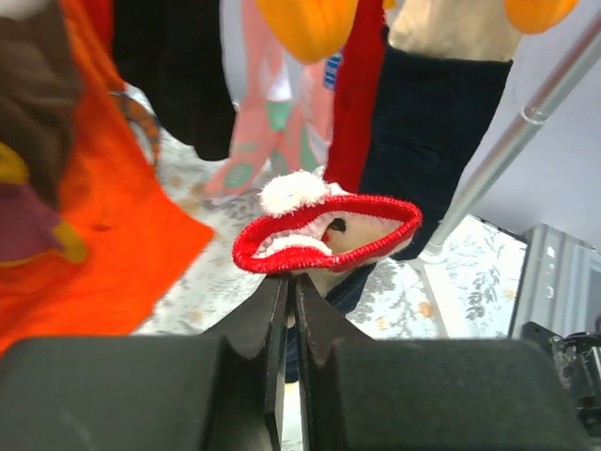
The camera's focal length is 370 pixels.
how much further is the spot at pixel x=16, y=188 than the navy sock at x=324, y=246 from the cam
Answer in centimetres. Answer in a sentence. From the viewpoint, the spot at pixel x=16, y=188 is farther than the navy sock at x=324, y=246 by approximately 20cm.
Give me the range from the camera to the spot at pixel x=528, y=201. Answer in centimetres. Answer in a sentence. The distance from the camera to the spot at pixel x=528, y=201 is 58cm.
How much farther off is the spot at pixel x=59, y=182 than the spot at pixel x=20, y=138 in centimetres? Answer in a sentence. Compared with the spot at pixel x=20, y=138, the spot at pixel x=59, y=182 is farther from the lens by 7cm.
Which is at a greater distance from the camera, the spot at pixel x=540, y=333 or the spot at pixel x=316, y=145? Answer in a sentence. Of the pair the spot at pixel x=540, y=333 and the spot at pixel x=316, y=145, the one farther out is the spot at pixel x=540, y=333.
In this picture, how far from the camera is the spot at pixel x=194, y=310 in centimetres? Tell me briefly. The depth at the spot at pixel x=194, y=310 is 45cm.
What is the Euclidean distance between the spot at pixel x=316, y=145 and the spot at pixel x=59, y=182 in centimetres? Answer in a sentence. The distance separating the spot at pixel x=316, y=145 and the spot at pixel x=59, y=182 is roughly 29cm.
